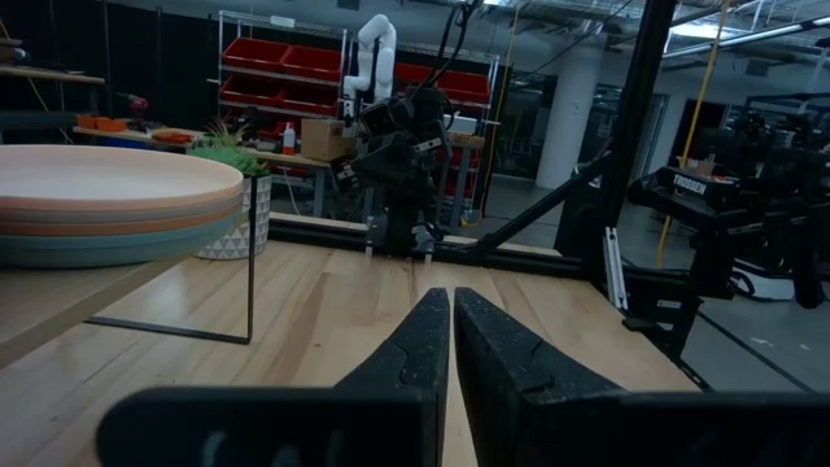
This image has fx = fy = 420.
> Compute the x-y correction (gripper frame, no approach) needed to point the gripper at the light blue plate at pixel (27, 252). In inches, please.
Move 8.5 inches to the left and 1.0 inches down.
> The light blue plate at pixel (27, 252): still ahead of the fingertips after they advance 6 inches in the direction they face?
No.
